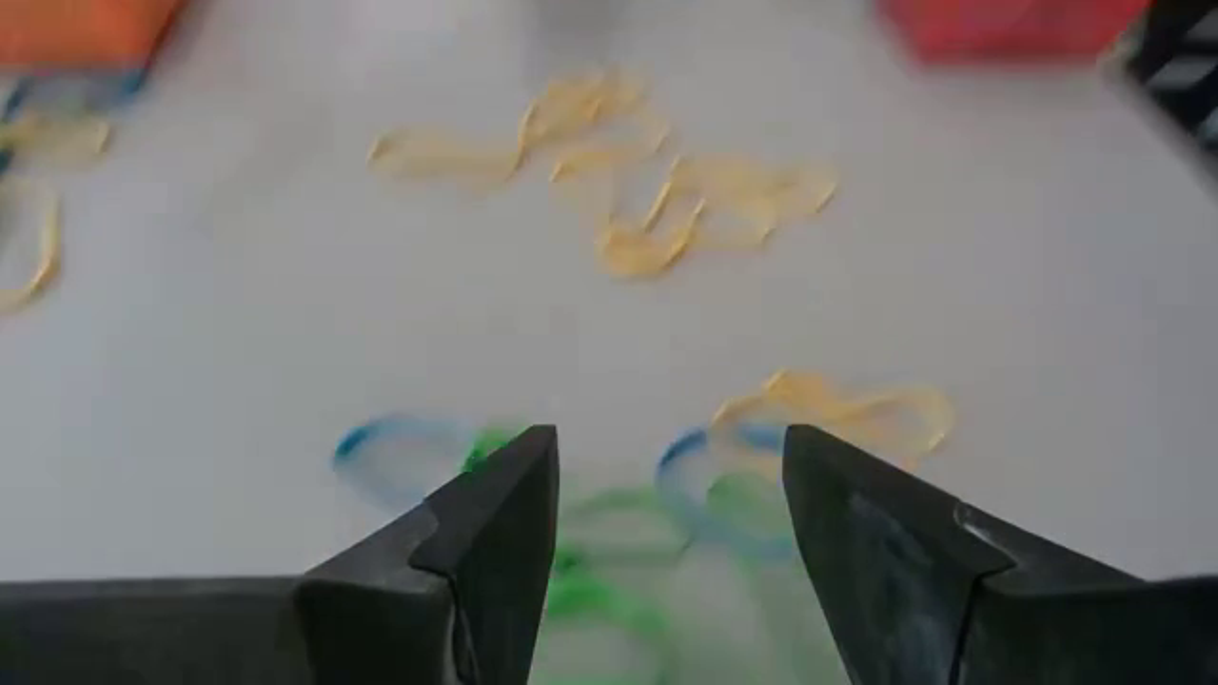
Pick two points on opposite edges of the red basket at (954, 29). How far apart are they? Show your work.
Actual size ≈ 13.9 cm
Edge pixels: (901, 30), (1121, 30)
Size in pixels = 1121 - 901 = 220 px
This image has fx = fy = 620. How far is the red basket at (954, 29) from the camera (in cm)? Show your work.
Depth = focal length * actual size / size in pixels = 620 * 13.9 / 220 = 39.2 cm
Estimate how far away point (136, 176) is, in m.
0.302
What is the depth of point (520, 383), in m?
0.243
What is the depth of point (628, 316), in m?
0.265
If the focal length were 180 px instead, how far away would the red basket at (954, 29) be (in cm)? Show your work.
Depth = focal length * actual size / size in pixels = 180 * 13.9 / 220 = 11.4 cm
